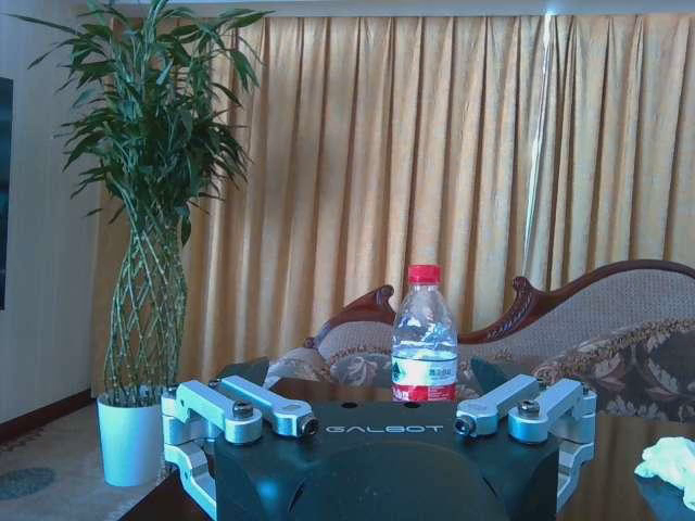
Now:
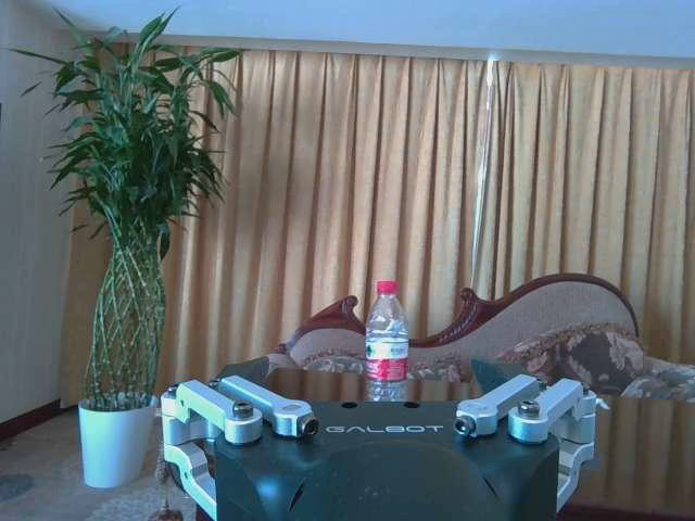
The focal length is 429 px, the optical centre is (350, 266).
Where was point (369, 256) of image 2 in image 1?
[408, 241]
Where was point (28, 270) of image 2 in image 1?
[54, 258]
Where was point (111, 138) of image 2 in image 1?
[123, 113]
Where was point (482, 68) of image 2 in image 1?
[538, 25]
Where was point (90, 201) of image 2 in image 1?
[107, 183]
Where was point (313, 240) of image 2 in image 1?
[346, 224]
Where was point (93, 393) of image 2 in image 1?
[112, 387]
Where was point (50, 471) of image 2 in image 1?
[72, 466]
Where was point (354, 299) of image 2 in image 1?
[390, 288]
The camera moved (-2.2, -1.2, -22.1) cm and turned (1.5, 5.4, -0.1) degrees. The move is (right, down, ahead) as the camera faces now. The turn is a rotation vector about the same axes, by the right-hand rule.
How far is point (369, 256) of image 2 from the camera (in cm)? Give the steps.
Match in image 1: (408, 241)
Lens distortion: small
With the camera's turn undone = (408, 241) rotated by (-1.5, -5.4, 0.1) degrees = (367, 252)
Parallax in y = 252 - 256 = -4 px, too small to triangulate
Depth by eye: about 263.3 cm
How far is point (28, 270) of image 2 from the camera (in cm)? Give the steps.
Match in image 1: (54, 258)
Lens distortion: small
With the camera's turn undone = (54, 258) rotated by (-1.5, -5.4, 0.1) degrees = (-10, 268)
Parallax in x = -10 - 28 = -38 px
Pixels from centre = -10 - 350 = -360 px
Depth = (focal length * move right - pixels from centre * move ahead) / parallax = (429 * (-2.2) - (-360) * (-22.1)) / (-38) = (-943.8 - 7956) / (-38) = -8899.8 / (-38) = 234.2 cm
